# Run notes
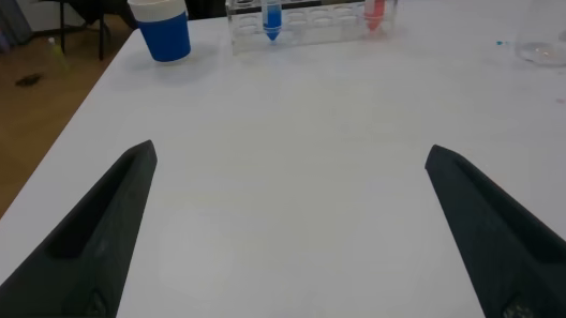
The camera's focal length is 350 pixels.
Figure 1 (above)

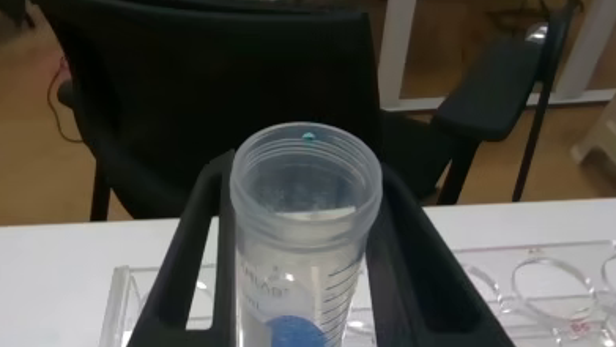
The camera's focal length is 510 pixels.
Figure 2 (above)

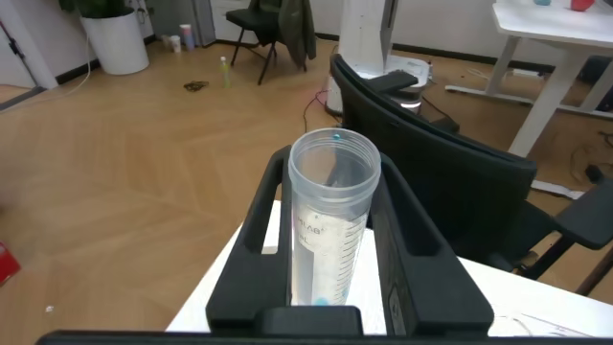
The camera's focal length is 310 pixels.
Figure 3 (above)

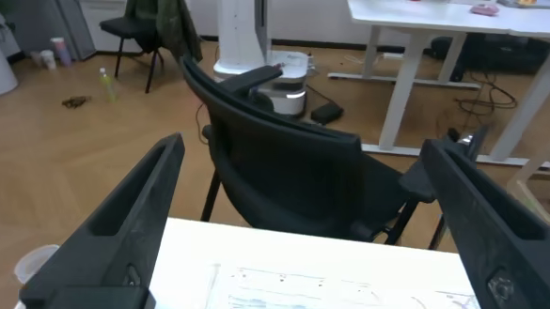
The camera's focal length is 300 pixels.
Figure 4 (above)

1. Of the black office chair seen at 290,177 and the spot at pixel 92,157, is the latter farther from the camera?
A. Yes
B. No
A. Yes
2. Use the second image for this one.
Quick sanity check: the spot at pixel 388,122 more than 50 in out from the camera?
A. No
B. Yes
A. No
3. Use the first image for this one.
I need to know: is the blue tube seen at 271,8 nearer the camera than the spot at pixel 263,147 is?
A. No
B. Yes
A. No
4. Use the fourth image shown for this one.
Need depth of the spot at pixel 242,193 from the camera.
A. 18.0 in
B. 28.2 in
B. 28.2 in
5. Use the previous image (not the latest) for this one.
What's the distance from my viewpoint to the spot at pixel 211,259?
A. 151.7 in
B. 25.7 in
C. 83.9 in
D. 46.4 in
D. 46.4 in
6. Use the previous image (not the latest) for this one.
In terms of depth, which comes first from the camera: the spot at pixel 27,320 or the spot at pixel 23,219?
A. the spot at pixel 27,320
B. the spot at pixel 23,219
A. the spot at pixel 27,320
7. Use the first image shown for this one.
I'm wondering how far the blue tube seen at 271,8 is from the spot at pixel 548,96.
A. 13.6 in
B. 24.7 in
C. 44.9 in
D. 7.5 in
A. 13.6 in
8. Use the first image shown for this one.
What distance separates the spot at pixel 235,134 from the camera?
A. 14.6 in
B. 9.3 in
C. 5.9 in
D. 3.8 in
A. 14.6 in
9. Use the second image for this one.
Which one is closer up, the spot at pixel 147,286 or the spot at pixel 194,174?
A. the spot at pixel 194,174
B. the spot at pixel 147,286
B. the spot at pixel 147,286
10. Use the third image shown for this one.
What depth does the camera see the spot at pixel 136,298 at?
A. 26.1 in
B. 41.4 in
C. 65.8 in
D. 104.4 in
B. 41.4 in
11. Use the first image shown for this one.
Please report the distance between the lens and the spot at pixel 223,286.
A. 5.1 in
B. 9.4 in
B. 9.4 in
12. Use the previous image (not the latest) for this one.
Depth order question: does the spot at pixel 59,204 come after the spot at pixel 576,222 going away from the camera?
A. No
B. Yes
B. Yes
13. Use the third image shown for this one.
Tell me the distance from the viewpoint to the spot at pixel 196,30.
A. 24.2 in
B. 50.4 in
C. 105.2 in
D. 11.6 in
C. 105.2 in
